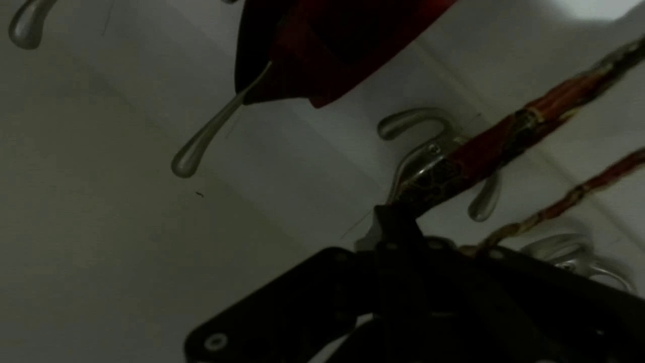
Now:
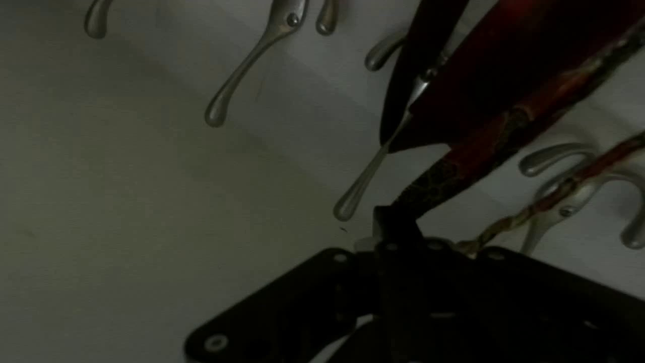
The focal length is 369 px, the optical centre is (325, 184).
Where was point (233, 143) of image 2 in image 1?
[71, 83]
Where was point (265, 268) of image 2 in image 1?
[86, 229]
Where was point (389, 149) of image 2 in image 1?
[244, 99]
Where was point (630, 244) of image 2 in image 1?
[473, 215]
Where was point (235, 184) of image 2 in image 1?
[63, 130]
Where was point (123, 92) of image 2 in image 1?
out of view
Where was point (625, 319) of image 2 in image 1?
on the gripper
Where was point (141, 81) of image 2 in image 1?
out of view
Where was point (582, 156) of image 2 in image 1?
[439, 123]
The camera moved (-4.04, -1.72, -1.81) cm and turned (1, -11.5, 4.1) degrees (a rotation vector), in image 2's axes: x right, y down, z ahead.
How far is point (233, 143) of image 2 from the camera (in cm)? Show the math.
Same point in image 1: (71, 83)
Lens distortion: small
Corrected for the turn = (71, 83) rotated by (-1, 11.5, -4.1) degrees = (163, 114)
Disparity in x = 163 - 233 = -70 px
Pixels from centre = 163 - 325 = -162 px
Depth = (focal length × move right - pixels from centre × move ahead) / disparity = (369 × (-4.04) - (-162) × (-1.81)) / (-70) = (-1490.76 - 293.22) / (-70) = -1783.98 / (-70) = 25.5 cm
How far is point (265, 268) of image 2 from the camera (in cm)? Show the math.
Same point in image 1: (86, 229)
Lens distortion: small
Corrected for the turn = (86, 229) rotated by (-1, 11.5, -4.1) degrees = (183, 244)
Disparity in x = 183 - 265 = -82 px
Pixels from centre = 183 - 325 = -142 px
Depth = (focal length × move right - pixels from centre × move ahead) / disparity = (369 × (-4.04) - (-142) × (-1.81)) / (-82) = (-1490.76 - 257.02) / (-82) = -1747.78 / (-82) = 21.3 cm
